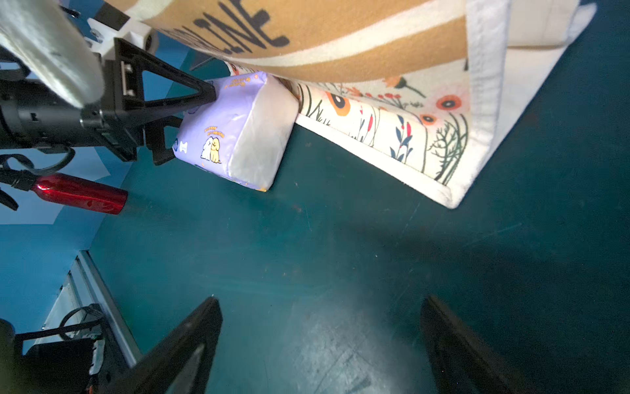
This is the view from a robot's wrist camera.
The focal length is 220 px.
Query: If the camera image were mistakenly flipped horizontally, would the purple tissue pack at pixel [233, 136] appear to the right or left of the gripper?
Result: right
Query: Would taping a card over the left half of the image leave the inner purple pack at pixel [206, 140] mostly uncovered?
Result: no
